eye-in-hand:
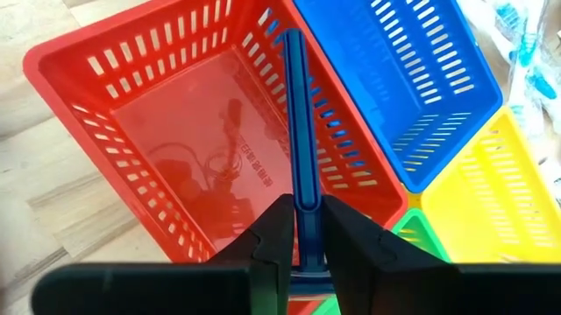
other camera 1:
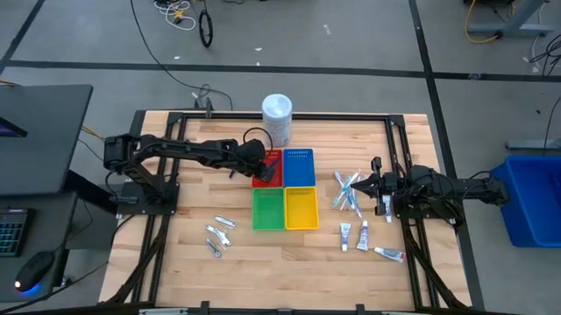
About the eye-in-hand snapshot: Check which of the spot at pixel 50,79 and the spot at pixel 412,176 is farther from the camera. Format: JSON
{"result": "spot at pixel 412,176"}

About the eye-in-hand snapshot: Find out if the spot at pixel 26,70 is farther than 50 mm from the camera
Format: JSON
{"result": true}

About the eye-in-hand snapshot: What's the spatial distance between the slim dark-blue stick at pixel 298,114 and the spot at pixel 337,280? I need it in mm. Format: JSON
{"result_mm": 58}

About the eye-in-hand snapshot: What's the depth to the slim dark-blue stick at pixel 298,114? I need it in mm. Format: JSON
{"result_mm": 104}

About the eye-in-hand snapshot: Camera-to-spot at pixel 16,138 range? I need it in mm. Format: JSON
{"result_mm": 138}

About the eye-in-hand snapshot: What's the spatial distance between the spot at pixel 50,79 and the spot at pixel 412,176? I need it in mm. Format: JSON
{"result_mm": 180}

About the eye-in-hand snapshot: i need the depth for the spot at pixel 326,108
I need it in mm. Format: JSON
{"result_mm": 157}

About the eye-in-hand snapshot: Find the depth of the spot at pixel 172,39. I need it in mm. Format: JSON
{"result_mm": 138}

